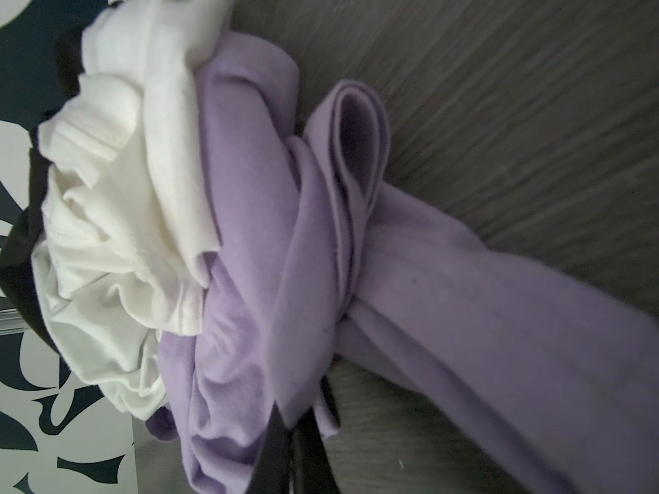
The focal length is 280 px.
In this image, the depth of point (136, 372) is roughly 15.8cm.
Point (292, 412) lies at roughly 7.5cm from the camera.
In the comparison between point (400, 46) and point (65, 24), the closer to the camera is point (400, 46).
The camera is separated from point (55, 359) by 50.2cm.
Comparing how far point (20, 206) and point (156, 209) are from the camera, the nearer is point (156, 209).
The direct distance between point (136, 372) and point (65, 24) works out to 24.0cm.
